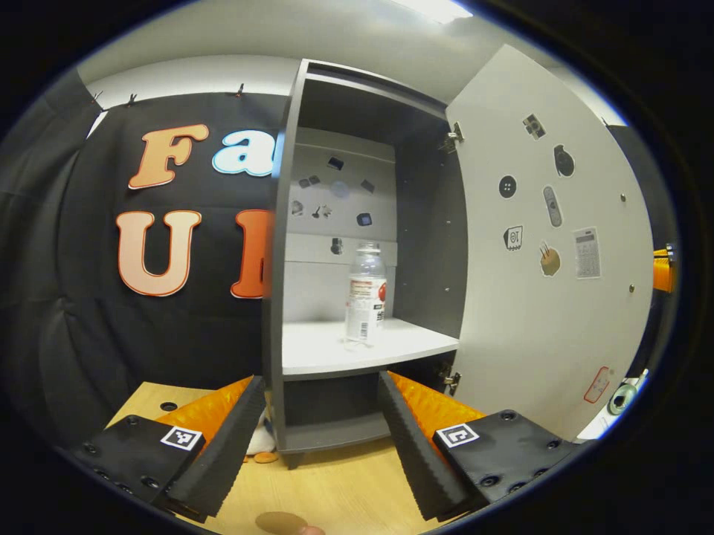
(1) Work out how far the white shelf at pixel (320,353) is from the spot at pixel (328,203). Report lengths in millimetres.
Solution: About 430 mm.
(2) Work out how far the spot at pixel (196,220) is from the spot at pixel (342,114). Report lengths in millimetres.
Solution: About 523 mm.
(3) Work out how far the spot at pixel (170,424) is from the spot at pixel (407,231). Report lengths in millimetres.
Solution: About 639 mm.
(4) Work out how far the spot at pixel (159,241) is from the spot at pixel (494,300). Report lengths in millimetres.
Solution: About 842 mm.
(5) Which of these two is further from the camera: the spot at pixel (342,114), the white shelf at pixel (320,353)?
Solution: The spot at pixel (342,114).
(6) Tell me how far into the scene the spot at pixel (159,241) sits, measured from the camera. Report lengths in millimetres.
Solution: About 517 mm.
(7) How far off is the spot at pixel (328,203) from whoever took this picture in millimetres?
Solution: About 603 mm.
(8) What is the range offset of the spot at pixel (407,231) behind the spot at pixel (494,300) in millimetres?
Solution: About 266 mm.
